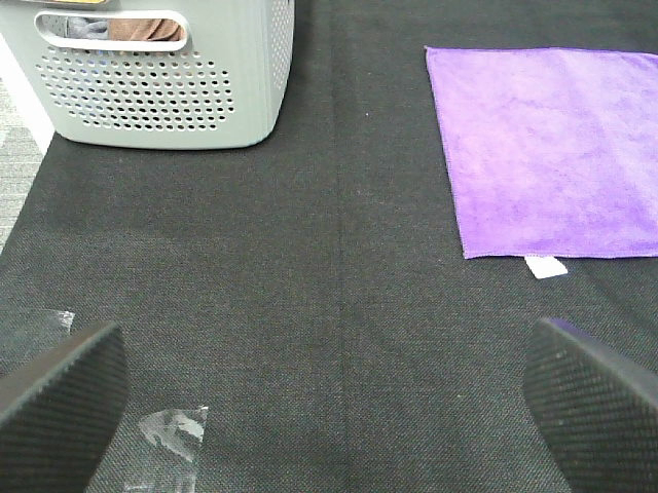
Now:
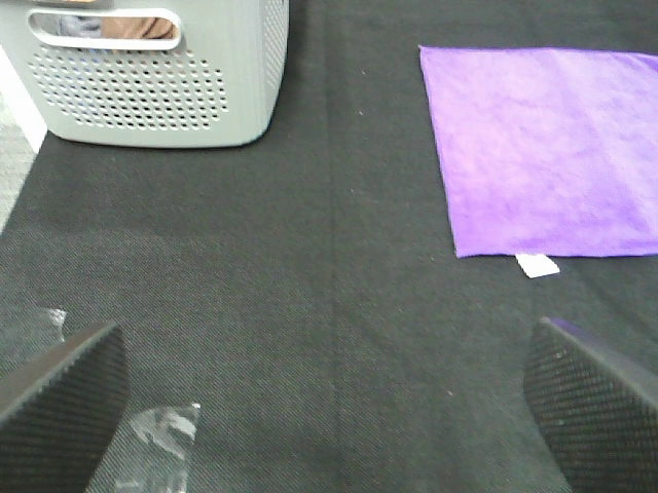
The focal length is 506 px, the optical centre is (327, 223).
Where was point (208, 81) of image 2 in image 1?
[214, 82]
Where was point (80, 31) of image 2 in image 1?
[87, 33]
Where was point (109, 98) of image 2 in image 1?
[116, 99]
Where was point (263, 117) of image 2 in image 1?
[270, 118]
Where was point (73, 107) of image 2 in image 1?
[80, 109]
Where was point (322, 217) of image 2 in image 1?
[329, 218]
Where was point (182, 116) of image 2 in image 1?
[189, 117]
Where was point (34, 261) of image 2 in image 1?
[42, 263]
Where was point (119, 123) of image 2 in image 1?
[126, 125]
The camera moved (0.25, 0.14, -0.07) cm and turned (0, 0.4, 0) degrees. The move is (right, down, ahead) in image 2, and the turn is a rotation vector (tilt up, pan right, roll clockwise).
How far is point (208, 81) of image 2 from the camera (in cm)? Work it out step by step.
Match in image 1: (214, 82)
Lens distortion: small
With the camera's turn undone = (214, 82) rotated by (0, -0.4, 0) degrees = (210, 82)
Parallax in x = 210 − 208 = 2 px, too small to triangulate
Estimated depth ≈ 35.8 cm
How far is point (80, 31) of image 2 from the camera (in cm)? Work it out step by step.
Match in image 1: (87, 33)
Lens distortion: small
With the camera's turn undone = (87, 33) rotated by (0, -0.4, 0) degrees = (83, 32)
Parallax in x = 83 − 80 = 3 px, too small to triangulate
Estimated depth ≈ 34.5 cm
